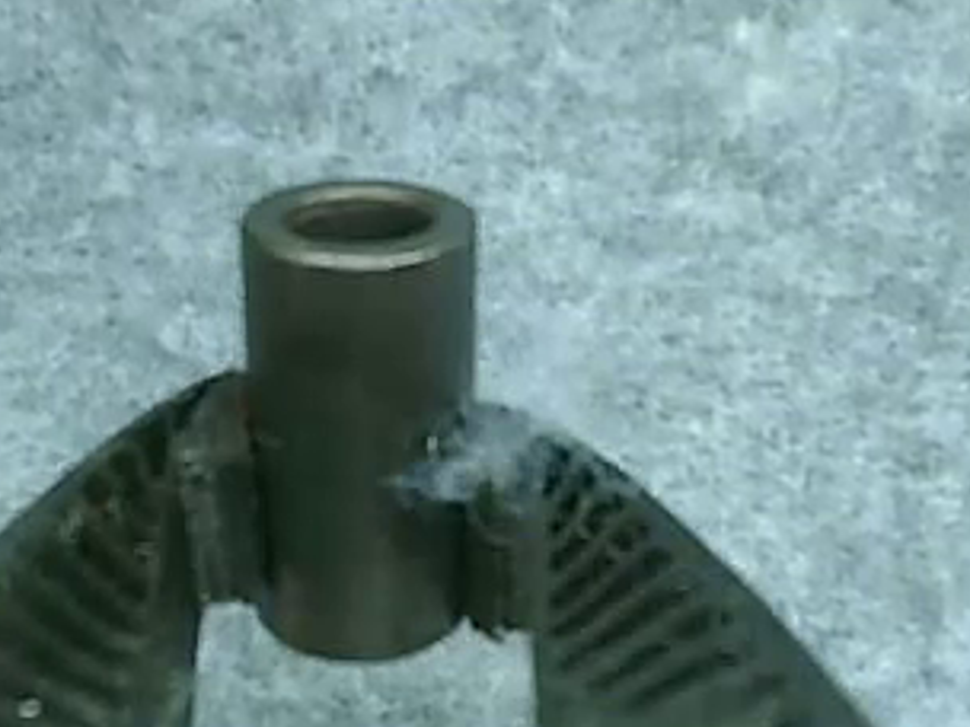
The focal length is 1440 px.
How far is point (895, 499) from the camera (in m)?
0.157
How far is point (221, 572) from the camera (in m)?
0.112
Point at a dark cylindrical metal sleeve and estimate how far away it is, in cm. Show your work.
Pixel: (362, 339)
Opposite edges: (358, 183), (358, 658)
Apparent size = 658 - 183 = 475 px
Actual size ~ 3.8 cm
Distance = focal length * actual size / apparent size = 1440 * 3.8 / 475 = 11.5 cm
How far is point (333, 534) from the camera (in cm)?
11.2
